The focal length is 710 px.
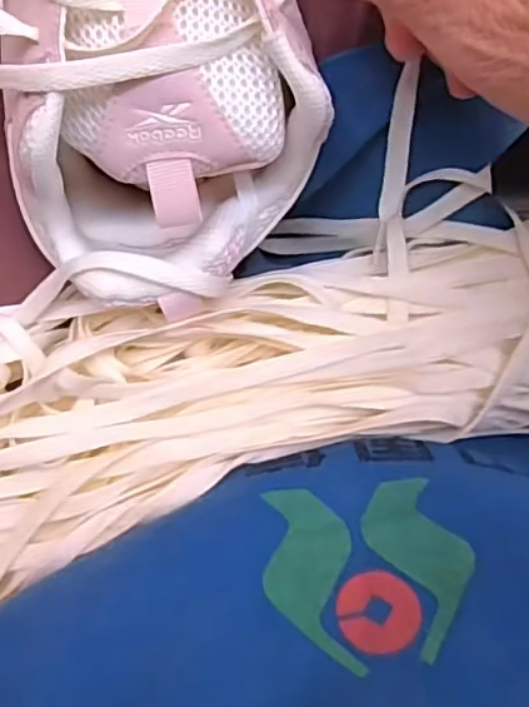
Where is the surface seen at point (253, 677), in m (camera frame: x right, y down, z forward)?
(-0.005, 0.088, 0.223)

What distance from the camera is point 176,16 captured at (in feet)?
0.670

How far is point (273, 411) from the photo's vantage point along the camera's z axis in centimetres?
28.8

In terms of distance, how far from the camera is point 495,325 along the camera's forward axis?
0.964ft

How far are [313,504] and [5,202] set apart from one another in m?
0.156

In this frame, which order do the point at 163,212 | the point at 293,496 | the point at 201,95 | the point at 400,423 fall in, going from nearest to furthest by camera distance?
the point at 201,95 → the point at 163,212 → the point at 293,496 → the point at 400,423

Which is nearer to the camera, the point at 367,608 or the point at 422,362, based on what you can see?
the point at 367,608

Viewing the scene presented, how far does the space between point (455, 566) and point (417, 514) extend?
0.020 m

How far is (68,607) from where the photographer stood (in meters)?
0.234

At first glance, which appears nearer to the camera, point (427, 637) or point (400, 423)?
point (427, 637)

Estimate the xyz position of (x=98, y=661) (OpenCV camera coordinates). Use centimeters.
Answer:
(-4.8, 8.5, 21.8)

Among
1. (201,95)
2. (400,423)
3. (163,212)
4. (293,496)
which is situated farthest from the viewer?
(400,423)

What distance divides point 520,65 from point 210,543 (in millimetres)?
176

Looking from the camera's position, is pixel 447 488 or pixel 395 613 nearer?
pixel 395 613

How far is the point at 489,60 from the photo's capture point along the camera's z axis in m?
0.188

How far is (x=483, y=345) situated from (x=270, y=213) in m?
0.099

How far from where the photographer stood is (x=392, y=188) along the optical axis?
283 millimetres

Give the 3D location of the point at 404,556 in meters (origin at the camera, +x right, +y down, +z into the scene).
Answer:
(0.044, 0.062, 0.254)

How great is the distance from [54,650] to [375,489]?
118 millimetres

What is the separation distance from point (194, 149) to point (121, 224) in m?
0.071

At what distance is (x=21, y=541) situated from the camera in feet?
0.904

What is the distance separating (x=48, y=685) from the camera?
0.699 feet

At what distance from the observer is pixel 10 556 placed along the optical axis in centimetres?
27.6
